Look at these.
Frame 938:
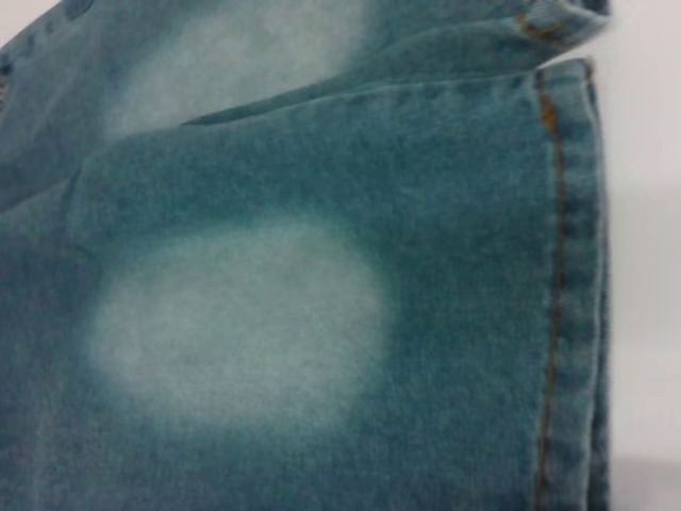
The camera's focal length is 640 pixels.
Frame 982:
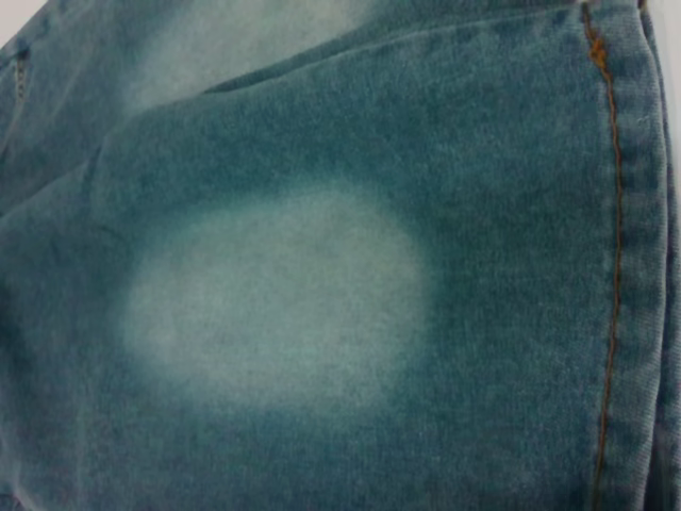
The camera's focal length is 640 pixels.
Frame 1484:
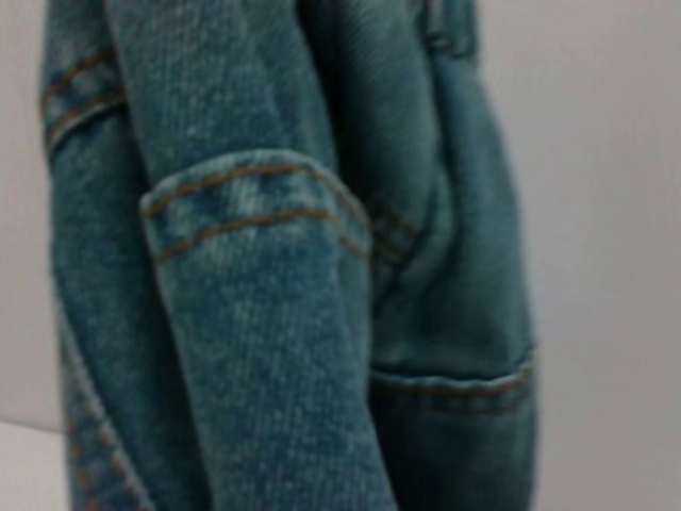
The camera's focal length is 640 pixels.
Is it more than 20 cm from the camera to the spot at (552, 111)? Yes
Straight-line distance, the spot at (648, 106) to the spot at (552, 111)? In the real scene, the spot at (648, 106) and the spot at (552, 111) are separated by 4.7 cm, point to point.
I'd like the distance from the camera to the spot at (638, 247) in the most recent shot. The spot at (638, 247) in the most recent shot sits 35.1 cm from the camera.
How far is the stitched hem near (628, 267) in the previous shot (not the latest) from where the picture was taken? The camera sees the stitched hem near (628, 267) in the previous shot (not the latest) at a depth of 18.9 cm.
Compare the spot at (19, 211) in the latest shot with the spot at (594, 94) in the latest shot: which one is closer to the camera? Out of the spot at (19, 211) in the latest shot and the spot at (594, 94) in the latest shot, closest to the camera is the spot at (594, 94) in the latest shot.
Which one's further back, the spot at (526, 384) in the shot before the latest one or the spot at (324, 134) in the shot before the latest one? Looking at the spot at (526, 384) in the shot before the latest one and the spot at (324, 134) in the shot before the latest one, the one further back is the spot at (324, 134) in the shot before the latest one.
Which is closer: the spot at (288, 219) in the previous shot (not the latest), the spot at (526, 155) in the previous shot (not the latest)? Of the spot at (288, 219) in the previous shot (not the latest) and the spot at (526, 155) in the previous shot (not the latest), nearest the camera position is the spot at (526, 155) in the previous shot (not the latest).
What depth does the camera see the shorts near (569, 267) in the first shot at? The image puts the shorts near (569, 267) in the first shot at a depth of 21.3 cm.
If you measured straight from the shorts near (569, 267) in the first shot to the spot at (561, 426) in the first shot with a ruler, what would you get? The real-world distance between the shorts near (569, 267) in the first shot and the spot at (561, 426) in the first shot is approximately 5.1 cm.
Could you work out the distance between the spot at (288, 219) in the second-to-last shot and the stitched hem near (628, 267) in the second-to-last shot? A string stretched from the spot at (288, 219) in the second-to-last shot to the stitched hem near (628, 267) in the second-to-last shot would measure 13.6 cm.
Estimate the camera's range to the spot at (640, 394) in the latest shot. The depth at the spot at (640, 394) in the latest shot is 37.1 cm.
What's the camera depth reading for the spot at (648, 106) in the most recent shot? Measured from the camera, the spot at (648, 106) in the most recent shot is 33.8 cm away.
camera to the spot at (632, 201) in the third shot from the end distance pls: Seen from the camera, the spot at (632, 201) in the third shot from the end lies at a depth of 21.0 cm.
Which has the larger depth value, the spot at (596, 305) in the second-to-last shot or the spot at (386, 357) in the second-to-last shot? For the spot at (596, 305) in the second-to-last shot versus the spot at (386, 357) in the second-to-last shot, the deeper object is the spot at (386, 357) in the second-to-last shot.
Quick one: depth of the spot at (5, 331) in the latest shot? The spot at (5, 331) in the latest shot sits 56.0 cm from the camera.
